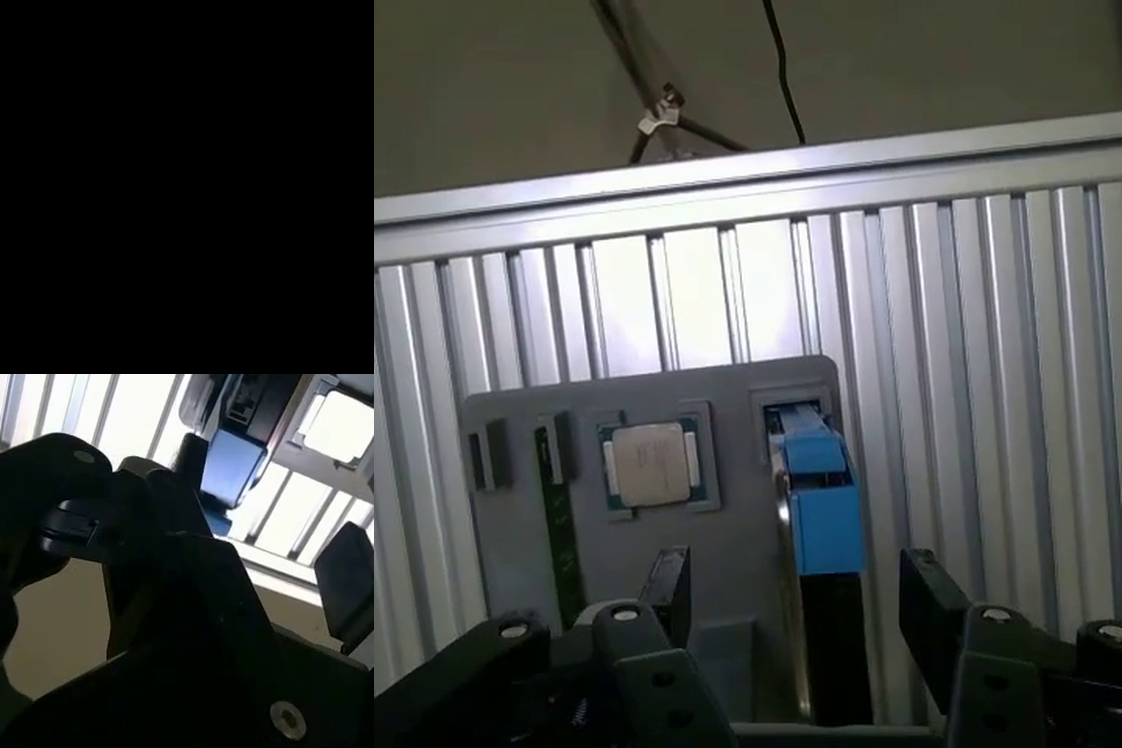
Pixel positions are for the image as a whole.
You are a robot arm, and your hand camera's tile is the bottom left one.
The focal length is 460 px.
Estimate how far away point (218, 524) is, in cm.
17.6
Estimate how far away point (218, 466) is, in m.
0.17
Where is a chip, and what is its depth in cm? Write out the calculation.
Location: (343, 425)
Opposite edges: (308, 411), (370, 442)
Apparent size = √((370 - 308)² + (442 - 411)²) = 69 px
Actual size ≈ 4.8 cm
Depth = focal length · actual size / apparent size = 460 · 4.8 / 69 = 32.0 cm
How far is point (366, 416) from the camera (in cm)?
29.9
